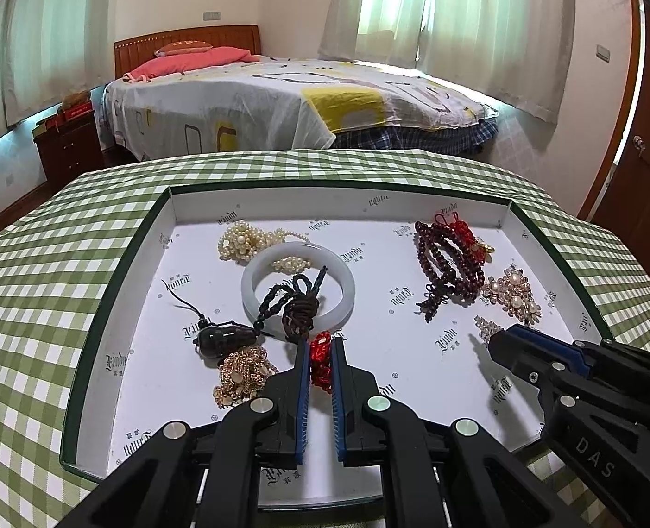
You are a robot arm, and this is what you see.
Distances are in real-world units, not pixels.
* **Euclidean the spot at pixel (x=228, y=478)–the spot at pixel (x=530, y=360):** 0.133 m
* **Euclidean the spot at pixel (x=175, y=349)–the spot at pixel (x=540, y=120):** 1.830 m
* **Euclidean the spot at pixel (x=515, y=121)–the spot at pixel (x=100, y=310):** 1.840 m
